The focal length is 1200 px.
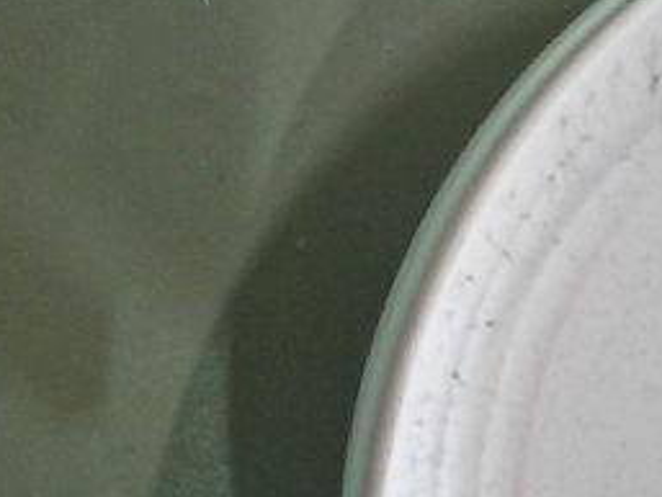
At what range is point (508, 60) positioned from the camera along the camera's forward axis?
0.677 ft

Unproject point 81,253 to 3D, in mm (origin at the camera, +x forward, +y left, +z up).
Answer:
(191, 39, -1)

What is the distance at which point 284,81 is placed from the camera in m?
0.20

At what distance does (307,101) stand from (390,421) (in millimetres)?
53

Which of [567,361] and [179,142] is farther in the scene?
[567,361]

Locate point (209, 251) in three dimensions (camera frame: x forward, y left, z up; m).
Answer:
(0.198, 0.020, 0.000)

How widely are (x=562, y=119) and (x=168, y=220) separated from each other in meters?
0.07

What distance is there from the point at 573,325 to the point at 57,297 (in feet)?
0.29

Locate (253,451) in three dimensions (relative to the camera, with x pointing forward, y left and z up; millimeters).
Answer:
(209, 13, -34)

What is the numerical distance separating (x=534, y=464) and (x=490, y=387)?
0.061ft

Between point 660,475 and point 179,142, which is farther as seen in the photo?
point 660,475

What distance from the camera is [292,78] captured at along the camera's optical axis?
0.641 feet

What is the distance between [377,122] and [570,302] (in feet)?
0.15

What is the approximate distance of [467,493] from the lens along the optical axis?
211 mm

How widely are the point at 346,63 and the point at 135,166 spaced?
0.04 m

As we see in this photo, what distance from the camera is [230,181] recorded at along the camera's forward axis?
19.6 centimetres

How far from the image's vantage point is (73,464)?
0.20 meters

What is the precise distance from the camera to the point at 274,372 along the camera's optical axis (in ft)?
0.68

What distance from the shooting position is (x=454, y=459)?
20.8 centimetres

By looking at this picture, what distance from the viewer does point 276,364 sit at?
0.21 metres
